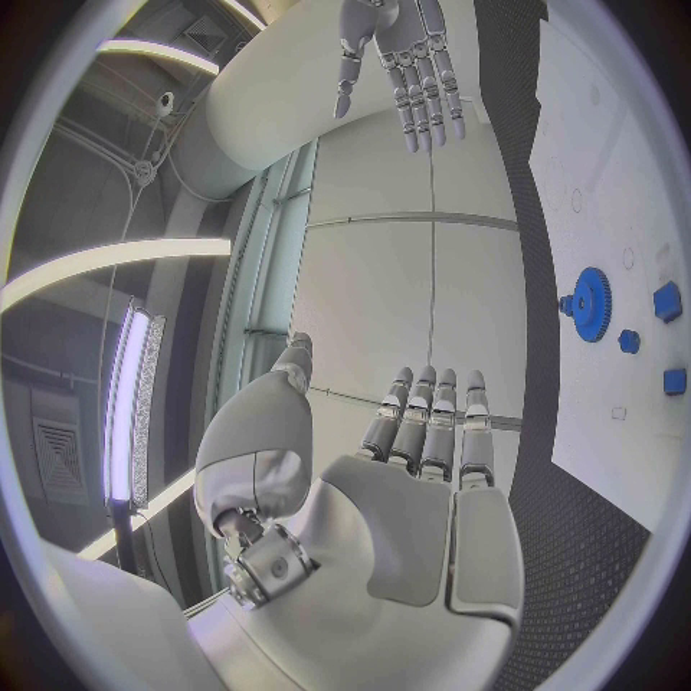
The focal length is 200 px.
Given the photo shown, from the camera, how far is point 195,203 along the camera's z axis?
1.327m

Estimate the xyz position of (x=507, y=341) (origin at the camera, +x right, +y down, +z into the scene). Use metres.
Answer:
(0.817, -0.022, 0.811)

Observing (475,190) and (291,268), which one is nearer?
(475,190)

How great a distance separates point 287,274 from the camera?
178.2 cm

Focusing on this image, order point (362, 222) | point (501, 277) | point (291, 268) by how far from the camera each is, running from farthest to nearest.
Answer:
point (291, 268) → point (362, 222) → point (501, 277)

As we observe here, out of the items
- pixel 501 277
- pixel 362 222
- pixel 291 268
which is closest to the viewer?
pixel 501 277

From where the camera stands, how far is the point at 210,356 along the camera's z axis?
4.529 feet

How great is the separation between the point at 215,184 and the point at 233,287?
31.24 inches

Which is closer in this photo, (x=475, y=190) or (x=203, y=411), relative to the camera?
(x=475, y=190)

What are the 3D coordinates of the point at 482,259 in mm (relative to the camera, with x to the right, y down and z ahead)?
(742, -386, 890)

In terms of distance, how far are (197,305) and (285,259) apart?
91.7 cm

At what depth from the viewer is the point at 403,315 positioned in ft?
3.290

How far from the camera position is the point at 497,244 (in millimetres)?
865

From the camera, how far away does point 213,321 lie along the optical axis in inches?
56.21

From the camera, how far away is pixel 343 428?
1001 mm

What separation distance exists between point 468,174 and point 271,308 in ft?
5.919

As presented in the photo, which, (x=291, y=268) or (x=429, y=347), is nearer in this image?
(x=429, y=347)

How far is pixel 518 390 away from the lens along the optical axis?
767 millimetres

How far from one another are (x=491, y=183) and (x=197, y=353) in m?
2.417

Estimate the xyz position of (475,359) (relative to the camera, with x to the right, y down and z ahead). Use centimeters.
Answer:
(63.6, 4.8, 85.6)

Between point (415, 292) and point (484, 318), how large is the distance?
1.263 ft

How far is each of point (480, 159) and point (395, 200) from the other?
2.058 ft

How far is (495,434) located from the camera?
30.70 inches
